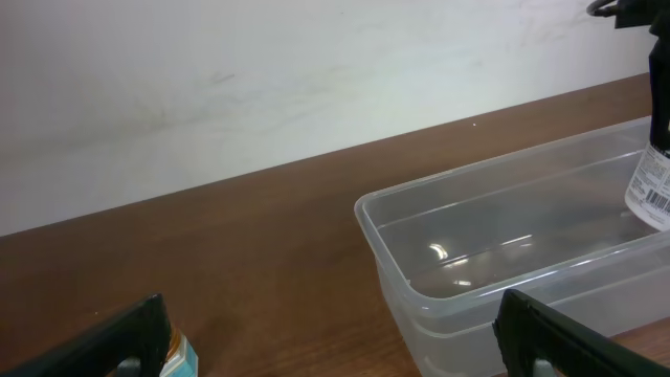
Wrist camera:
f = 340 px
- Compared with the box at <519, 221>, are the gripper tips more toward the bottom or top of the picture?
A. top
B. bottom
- B
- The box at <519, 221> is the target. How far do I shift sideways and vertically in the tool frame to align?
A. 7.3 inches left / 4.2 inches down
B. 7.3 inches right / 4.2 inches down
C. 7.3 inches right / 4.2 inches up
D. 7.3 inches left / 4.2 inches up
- B
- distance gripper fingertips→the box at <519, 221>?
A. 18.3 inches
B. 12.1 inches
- B
